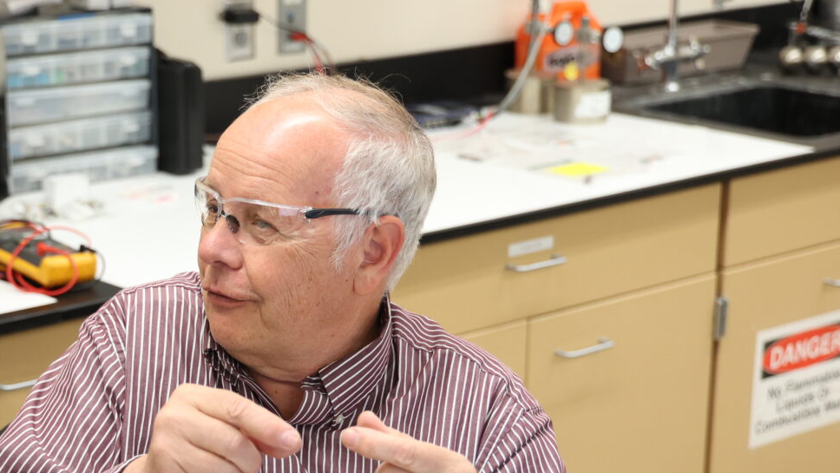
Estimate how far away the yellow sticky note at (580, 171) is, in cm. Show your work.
Opposite edges: (546, 170), (607, 169)
True size ≈ 12.0 cm
Size in pixels = √((607 - 546)² + (170 - 169)²) = 61 px
Focal length ≈ 1480 px
Distance from the camera = focal length · true size / size in pixels = 1480 · 12.0 / 61 = 291.1 cm
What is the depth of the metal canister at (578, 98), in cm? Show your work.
Opposite edges: (553, 102), (611, 102)
True size ≈ 13.3 cm
Size in pixels = 611 - 553 = 58 px
Distance from the camera = focal length · true size / size in pixels = 1480 · 13.3 / 58 = 339.4 cm
